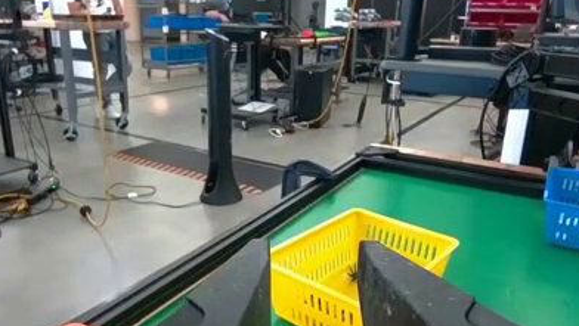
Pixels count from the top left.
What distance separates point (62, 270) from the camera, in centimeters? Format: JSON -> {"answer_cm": 205.8}
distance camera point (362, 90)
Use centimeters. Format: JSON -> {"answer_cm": 566.7}
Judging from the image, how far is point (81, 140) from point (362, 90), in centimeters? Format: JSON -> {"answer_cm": 317.0}
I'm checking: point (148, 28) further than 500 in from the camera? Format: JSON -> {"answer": false}
